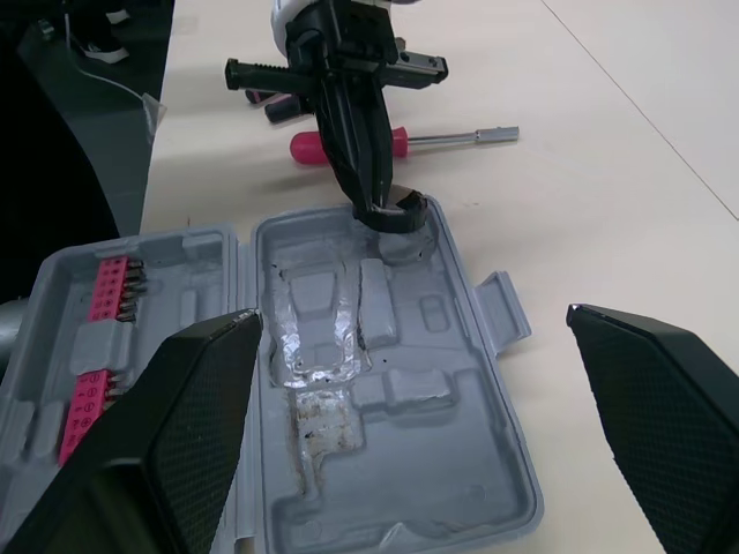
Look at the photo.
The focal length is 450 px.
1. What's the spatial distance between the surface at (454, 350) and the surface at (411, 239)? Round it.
Around 8 centimetres
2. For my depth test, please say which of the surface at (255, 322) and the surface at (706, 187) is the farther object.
The surface at (706, 187)
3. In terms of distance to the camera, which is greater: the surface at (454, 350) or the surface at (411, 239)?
The surface at (411, 239)
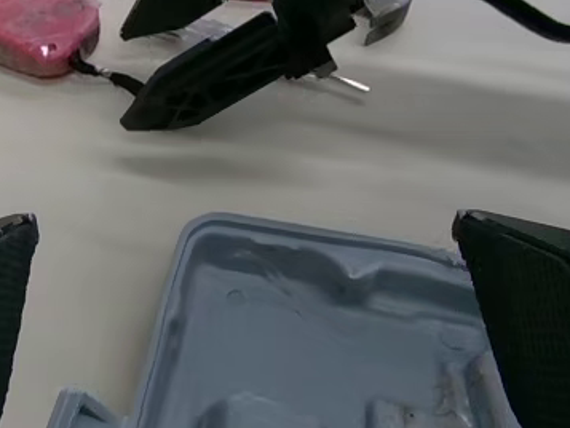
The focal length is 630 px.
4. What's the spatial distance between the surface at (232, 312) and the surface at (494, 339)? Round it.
Around 13 centimetres
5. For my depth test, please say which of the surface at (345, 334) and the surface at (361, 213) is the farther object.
The surface at (361, 213)
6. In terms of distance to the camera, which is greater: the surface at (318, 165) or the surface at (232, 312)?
The surface at (318, 165)
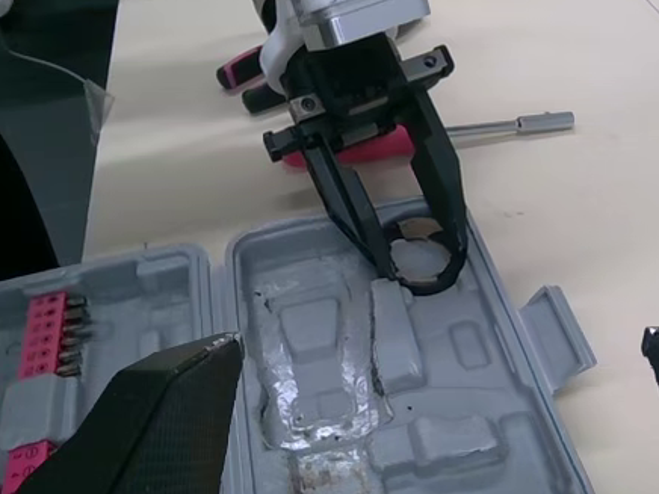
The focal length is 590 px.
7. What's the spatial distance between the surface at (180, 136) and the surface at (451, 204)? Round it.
Around 20 centimetres
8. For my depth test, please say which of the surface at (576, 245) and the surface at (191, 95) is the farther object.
The surface at (191, 95)
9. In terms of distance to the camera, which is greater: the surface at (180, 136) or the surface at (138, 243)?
The surface at (180, 136)
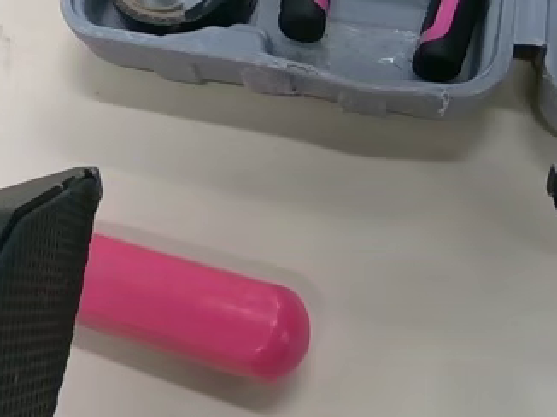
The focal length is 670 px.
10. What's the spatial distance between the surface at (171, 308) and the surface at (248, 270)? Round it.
Around 3 centimetres
